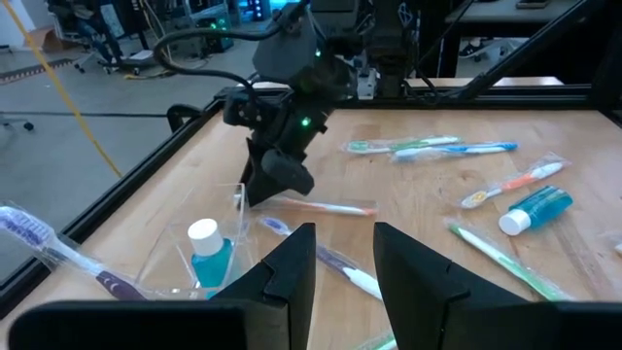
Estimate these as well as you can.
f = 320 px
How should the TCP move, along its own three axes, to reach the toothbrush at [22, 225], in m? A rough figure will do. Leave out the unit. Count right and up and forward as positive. (-0.17, -0.03, 0.06)
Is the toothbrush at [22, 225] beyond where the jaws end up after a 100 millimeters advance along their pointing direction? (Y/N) N
